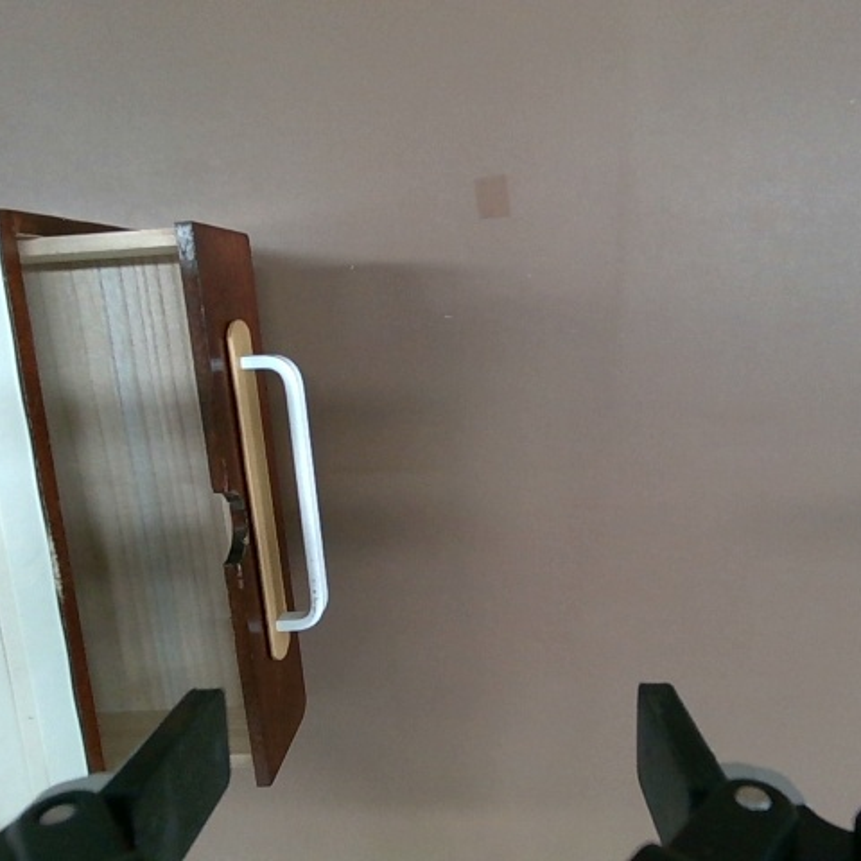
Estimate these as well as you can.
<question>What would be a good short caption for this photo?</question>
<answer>Robot gripper near a wooden drawer</answer>
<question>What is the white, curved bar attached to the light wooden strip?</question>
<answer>It is a pull handle on the front of a drawer.</answer>
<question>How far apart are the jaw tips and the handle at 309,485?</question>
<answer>25.9 cm</answer>
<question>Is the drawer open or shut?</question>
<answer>Open</answer>
